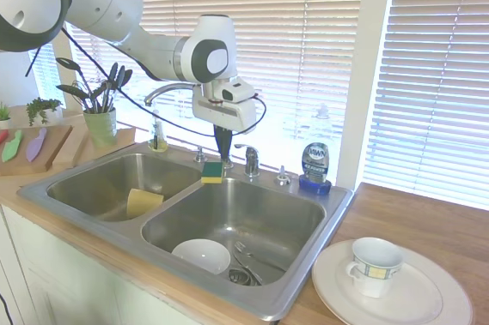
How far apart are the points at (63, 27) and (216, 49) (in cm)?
35.8
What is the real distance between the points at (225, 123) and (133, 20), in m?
0.37
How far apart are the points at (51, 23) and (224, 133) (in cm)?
54.3
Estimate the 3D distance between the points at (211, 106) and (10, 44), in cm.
54.4
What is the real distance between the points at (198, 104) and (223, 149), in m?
0.14
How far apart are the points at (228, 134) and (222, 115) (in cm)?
5.7
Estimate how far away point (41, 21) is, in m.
0.33
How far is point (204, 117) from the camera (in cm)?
87.1
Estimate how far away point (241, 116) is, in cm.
75.3
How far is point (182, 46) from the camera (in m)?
0.66
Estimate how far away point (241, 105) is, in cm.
74.7
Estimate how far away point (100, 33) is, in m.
0.49
